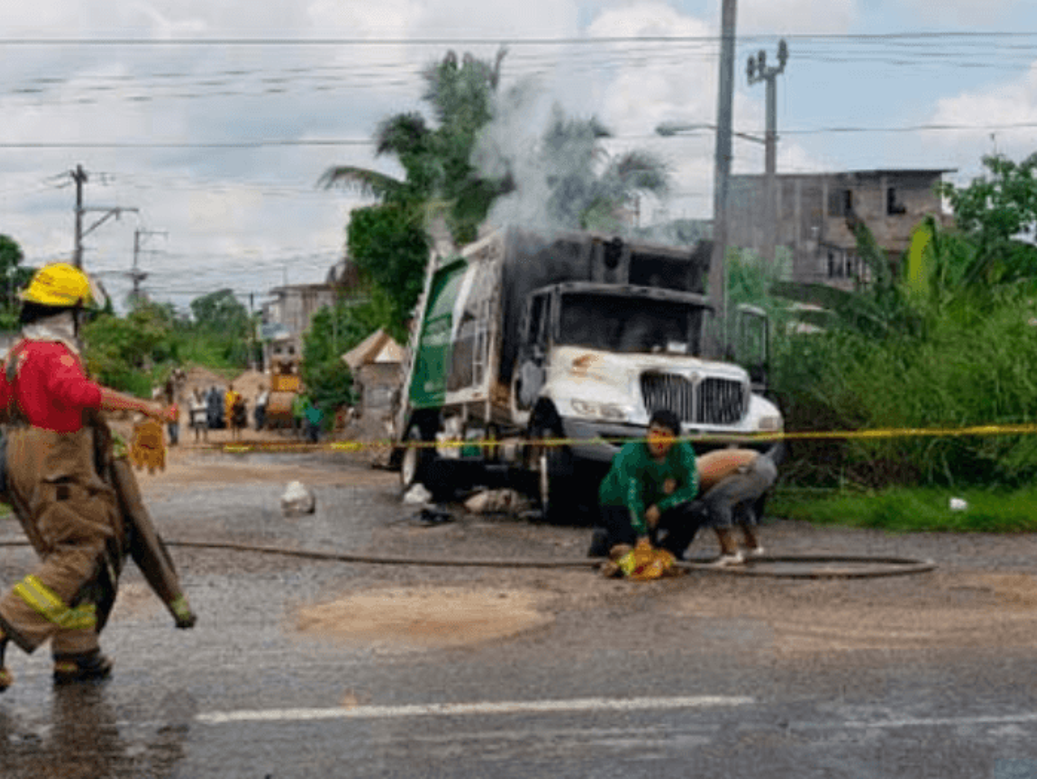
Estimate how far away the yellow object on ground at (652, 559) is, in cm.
1054.7
